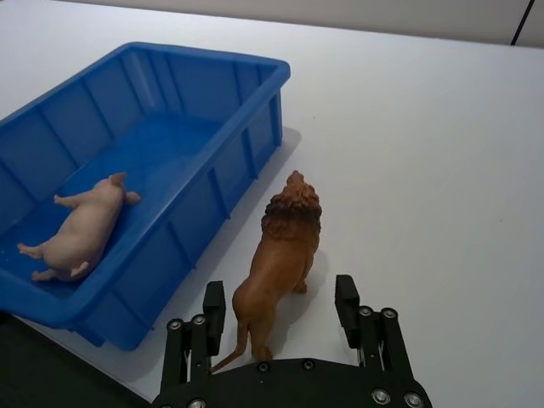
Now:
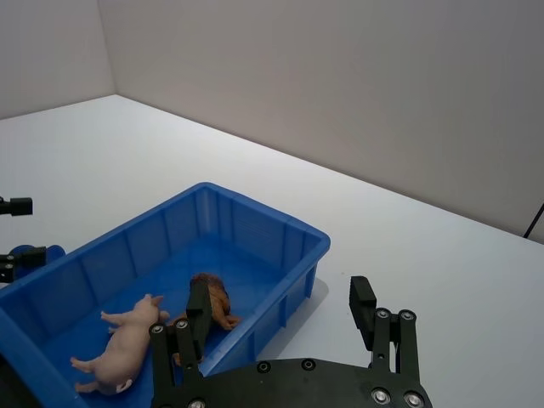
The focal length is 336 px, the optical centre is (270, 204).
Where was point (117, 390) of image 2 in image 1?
[72, 274]
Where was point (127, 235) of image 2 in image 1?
[43, 114]
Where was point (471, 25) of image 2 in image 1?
out of view
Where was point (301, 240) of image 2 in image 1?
[256, 76]
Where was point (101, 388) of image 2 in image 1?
[57, 274]
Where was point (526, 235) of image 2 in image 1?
[513, 43]
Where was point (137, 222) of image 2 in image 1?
[51, 96]
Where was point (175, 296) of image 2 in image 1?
[128, 177]
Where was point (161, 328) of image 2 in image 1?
on the gripper
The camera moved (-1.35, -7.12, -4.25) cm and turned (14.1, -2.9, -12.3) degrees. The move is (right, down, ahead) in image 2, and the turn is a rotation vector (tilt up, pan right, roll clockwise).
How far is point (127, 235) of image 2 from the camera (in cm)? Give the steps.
In image 1: (43, 114)
Lens distortion: small
Without the rotation = (43, 114) rotated by (-14.1, 2.9, 12.3) degrees = (91, 159)
Parallax in y = 159 − 235 = -76 px
Pixels from centre = 159 − 204 = -45 px
Depth = (focal length × move down − pixels from centre × move ahead) / parallax = (336 × (-7.12) − (-45) × (-4.25)) / (-76) = (-2392.32 − 191.25) / (-76) = -2583.57 / (-76) = 34.0 cm
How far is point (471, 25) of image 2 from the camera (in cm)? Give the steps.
In image 1: out of view, so can't triangulate
Depth ≈ 40.3 cm
